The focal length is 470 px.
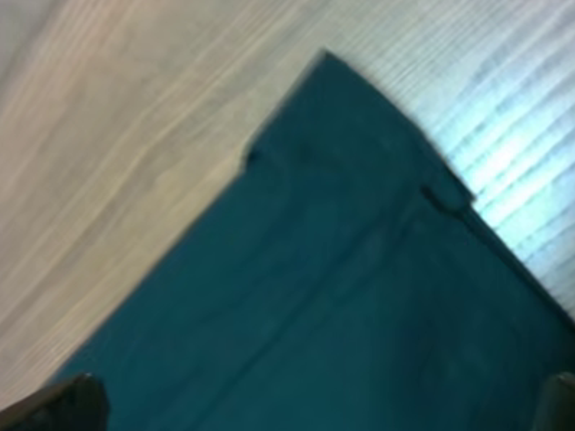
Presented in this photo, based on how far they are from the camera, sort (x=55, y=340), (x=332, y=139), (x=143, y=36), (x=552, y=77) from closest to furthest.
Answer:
(x=552, y=77), (x=332, y=139), (x=143, y=36), (x=55, y=340)

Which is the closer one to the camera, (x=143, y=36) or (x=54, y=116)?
(x=143, y=36)

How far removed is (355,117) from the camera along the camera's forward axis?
0.808 feet

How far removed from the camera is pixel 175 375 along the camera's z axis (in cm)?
30.0

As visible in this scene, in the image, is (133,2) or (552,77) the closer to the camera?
(552,77)

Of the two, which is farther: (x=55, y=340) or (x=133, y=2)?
(x=55, y=340)

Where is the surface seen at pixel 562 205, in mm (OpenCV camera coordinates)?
(122, -5, 198)

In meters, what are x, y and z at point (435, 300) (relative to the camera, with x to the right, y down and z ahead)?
(0.073, 0.042, 0.224)

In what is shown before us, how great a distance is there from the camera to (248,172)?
0.918ft

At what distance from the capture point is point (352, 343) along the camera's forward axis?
24.4 cm

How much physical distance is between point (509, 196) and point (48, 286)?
33.5cm

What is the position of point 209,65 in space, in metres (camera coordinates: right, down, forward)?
(-0.048, -0.094, 0.298)

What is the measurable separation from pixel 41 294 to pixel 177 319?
143mm

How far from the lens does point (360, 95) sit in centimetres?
24.5

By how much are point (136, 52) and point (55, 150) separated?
4.11 inches

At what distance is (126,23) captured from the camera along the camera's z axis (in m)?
0.34

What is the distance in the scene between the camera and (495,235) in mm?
212

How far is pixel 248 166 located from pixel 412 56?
0.362ft

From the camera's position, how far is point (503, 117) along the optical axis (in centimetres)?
21.1

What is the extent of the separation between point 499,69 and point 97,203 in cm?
27.7

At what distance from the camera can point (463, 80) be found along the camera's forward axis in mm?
221

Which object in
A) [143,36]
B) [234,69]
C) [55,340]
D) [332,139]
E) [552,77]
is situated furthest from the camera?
[55,340]

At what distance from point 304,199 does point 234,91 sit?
0.08 meters
